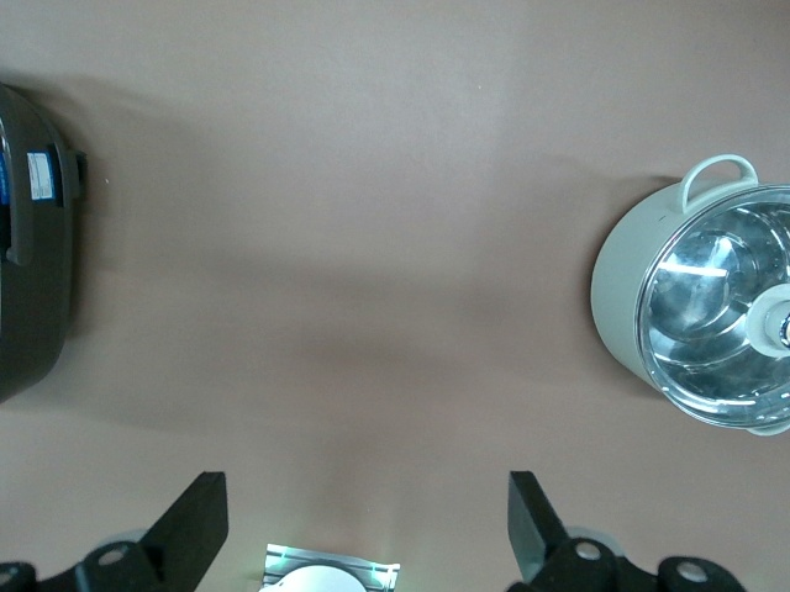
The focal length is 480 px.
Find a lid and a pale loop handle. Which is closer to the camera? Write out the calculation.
Lid: at (714, 301), depth ≈ 55.8 cm
Pale loop handle: at (747, 181), depth ≈ 44.4 cm
Depths: 44.4 < 55.8
Answer: pale loop handle
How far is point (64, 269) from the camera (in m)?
0.521
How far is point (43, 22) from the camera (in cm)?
51.4
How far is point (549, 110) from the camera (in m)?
0.539
